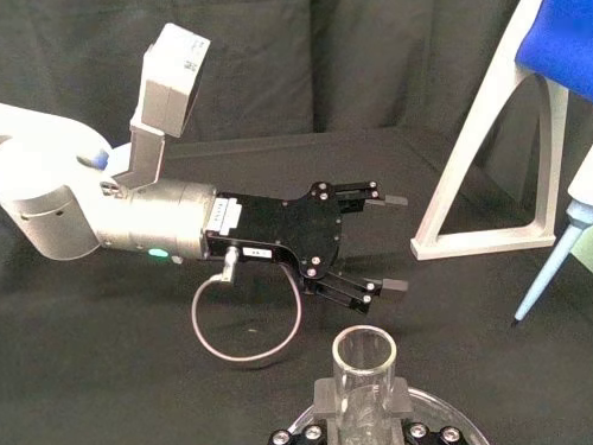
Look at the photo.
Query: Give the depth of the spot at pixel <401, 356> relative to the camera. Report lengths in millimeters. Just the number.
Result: 386
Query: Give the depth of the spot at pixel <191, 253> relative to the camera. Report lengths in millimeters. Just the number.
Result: 345
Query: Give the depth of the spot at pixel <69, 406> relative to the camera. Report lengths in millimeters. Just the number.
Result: 353
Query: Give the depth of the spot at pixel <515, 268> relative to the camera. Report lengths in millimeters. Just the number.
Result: 475
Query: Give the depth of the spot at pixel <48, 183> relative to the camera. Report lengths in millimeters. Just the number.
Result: 322
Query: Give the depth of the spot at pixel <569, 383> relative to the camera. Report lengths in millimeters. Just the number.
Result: 354
